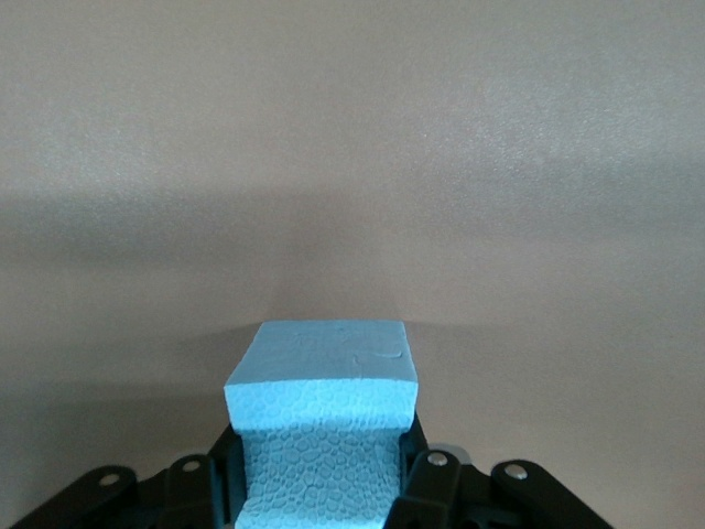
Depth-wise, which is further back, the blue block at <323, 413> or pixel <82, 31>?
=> pixel <82, 31>
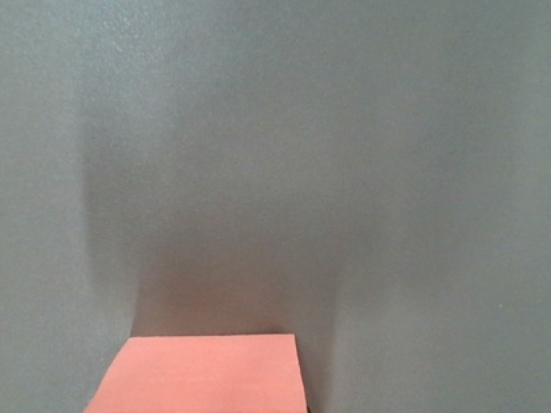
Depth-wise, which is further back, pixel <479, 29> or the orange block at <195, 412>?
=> pixel <479, 29>
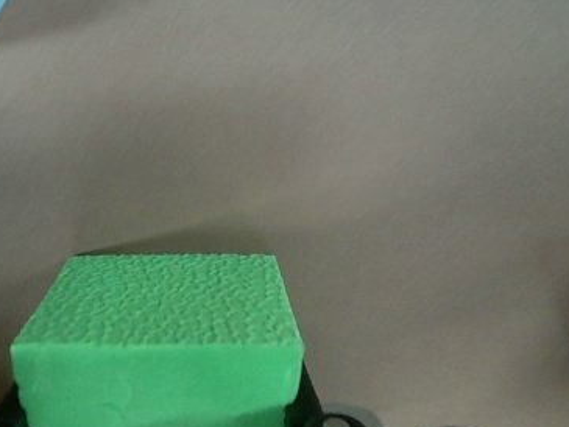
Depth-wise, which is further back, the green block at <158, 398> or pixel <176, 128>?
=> pixel <176, 128>
